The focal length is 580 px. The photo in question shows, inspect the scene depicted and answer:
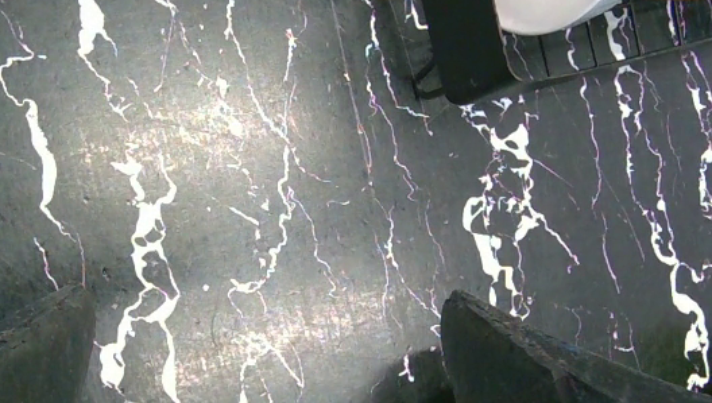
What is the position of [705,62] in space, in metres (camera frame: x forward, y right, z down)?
(0.440, 0.238, -0.095)

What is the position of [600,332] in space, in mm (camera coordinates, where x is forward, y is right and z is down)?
(393, 155, 84)

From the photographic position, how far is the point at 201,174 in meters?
0.28

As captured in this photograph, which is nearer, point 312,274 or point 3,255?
point 3,255

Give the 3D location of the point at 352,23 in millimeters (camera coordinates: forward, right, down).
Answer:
(323, -3, -96)

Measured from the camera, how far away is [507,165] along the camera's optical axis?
36.5cm

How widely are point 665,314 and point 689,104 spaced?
144 mm

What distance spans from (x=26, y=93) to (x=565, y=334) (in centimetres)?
33.6

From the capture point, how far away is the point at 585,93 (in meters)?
0.39

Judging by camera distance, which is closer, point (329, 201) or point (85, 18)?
point (85, 18)

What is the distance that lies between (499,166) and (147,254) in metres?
0.21

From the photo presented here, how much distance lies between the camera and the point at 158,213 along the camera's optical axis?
0.27 meters

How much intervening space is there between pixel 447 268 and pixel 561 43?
16.1cm

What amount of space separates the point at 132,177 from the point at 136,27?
72 millimetres

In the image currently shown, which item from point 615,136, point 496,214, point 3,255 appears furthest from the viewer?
point 615,136

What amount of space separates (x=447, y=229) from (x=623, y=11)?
195mm

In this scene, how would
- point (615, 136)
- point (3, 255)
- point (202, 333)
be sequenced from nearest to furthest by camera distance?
1. point (3, 255)
2. point (202, 333)
3. point (615, 136)

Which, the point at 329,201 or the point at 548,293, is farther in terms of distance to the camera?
the point at 548,293

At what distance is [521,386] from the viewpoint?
0.10 metres

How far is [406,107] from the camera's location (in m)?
0.34

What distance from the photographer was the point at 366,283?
32.2 cm

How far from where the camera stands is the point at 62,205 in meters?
0.26

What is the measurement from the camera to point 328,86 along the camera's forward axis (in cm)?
31.6
